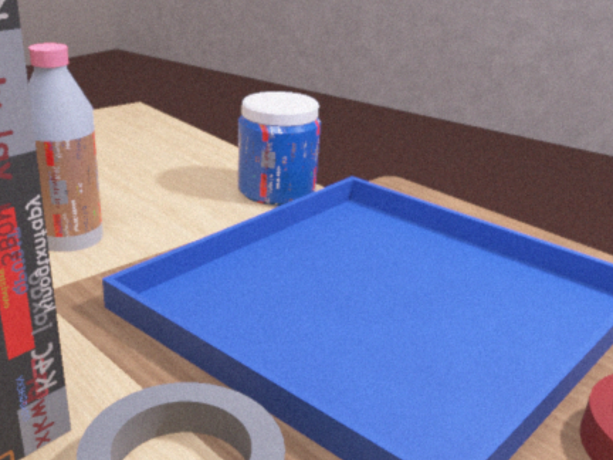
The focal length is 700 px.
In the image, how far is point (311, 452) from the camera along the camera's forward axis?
406 mm

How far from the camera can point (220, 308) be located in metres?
0.536

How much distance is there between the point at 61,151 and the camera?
1.877ft

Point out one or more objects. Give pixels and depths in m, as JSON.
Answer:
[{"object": "tray", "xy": [388, 330], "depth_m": 0.525}, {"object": "jar", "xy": [278, 148], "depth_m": 0.698}]

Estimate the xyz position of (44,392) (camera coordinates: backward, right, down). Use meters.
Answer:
(-0.380, -0.147, 0.091)

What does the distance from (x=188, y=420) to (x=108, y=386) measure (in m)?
0.071

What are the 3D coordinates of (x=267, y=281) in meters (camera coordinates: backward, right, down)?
(-0.579, -0.033, 0.043)

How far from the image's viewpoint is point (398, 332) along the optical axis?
522mm

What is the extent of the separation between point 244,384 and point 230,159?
451mm

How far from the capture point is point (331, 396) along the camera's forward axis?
1.473 feet

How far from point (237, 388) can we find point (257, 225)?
218 millimetres

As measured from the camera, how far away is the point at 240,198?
0.744m

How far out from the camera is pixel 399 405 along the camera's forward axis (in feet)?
1.465

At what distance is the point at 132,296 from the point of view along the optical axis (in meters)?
0.501
